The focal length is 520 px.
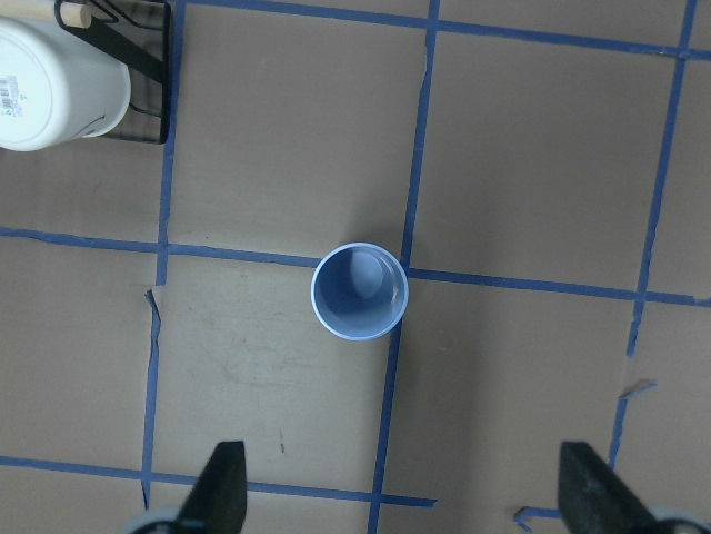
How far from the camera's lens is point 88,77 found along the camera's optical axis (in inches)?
14.60

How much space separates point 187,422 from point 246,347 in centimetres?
10.0

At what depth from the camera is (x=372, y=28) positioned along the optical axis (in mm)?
493

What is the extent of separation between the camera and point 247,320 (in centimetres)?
52.2

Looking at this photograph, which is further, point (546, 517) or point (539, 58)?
point (546, 517)

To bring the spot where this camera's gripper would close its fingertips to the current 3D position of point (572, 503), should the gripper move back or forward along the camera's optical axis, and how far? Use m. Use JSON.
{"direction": "back", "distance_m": 0.024}

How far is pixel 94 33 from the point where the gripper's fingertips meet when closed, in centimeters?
34.9

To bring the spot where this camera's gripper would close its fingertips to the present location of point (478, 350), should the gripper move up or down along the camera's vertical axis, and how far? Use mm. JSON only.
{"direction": "down", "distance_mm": 26}

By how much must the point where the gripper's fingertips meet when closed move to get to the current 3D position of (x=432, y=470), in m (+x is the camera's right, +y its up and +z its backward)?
(0.065, -0.152, -0.378)

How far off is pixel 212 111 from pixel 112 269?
0.186m

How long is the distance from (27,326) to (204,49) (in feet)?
1.079

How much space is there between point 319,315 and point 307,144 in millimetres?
185

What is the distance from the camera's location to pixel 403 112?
0.501 m

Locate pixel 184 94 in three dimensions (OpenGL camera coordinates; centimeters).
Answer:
(-16.8, 16.9, -49.8)

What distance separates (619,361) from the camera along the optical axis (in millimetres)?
527

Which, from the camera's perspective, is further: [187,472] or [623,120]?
[187,472]

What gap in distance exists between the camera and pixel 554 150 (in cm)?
50.6

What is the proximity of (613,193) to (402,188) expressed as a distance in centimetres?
20.9

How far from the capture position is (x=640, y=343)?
1.723 feet

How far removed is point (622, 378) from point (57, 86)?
0.560m

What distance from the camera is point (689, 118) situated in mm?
503

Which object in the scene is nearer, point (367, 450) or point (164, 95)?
point (164, 95)

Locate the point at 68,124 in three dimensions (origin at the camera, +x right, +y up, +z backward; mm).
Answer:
(-204, 102, -362)

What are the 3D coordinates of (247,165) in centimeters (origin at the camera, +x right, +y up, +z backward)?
(-10.9, 10.2, -50.6)

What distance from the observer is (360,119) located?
50.2cm
